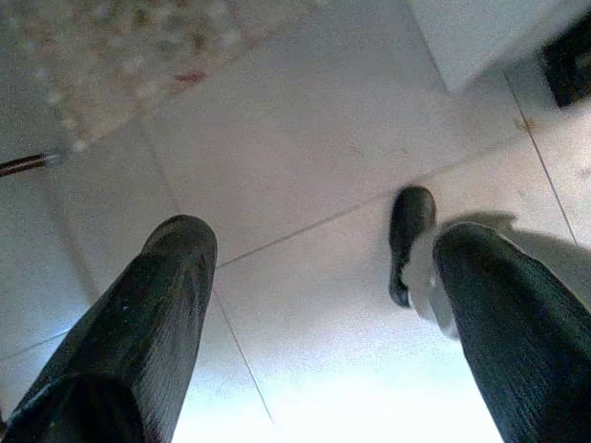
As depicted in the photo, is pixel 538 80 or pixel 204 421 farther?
pixel 204 421

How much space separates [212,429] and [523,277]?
2.613 feet

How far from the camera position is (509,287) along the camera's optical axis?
72 millimetres

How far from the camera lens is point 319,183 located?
2.122 ft

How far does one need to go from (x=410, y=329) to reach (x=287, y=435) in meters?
0.305

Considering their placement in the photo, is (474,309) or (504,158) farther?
(504,158)

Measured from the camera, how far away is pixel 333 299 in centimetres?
66.4

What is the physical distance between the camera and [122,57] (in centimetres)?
69.1

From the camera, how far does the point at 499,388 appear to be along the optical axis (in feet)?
0.244

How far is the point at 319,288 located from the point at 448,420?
0.315m

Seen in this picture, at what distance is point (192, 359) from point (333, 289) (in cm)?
58.9

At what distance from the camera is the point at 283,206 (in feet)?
2.169

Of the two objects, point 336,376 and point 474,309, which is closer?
point 474,309

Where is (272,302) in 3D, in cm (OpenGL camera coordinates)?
(-4.0, -14.2, -68.5)

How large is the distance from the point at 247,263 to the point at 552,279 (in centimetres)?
63.1

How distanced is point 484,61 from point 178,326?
1.652 feet

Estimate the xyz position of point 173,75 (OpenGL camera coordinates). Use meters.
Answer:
(-0.213, 0.255, -0.678)

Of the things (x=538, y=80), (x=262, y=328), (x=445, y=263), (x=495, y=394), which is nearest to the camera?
(x=495, y=394)

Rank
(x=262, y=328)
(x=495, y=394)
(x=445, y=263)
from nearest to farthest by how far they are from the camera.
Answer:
(x=495, y=394) < (x=445, y=263) < (x=262, y=328)

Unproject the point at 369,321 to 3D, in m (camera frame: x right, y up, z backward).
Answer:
(0.127, -0.170, -0.657)

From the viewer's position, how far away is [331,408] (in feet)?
2.267

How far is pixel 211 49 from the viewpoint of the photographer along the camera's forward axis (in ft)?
2.173

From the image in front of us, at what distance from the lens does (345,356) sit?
67.3 cm
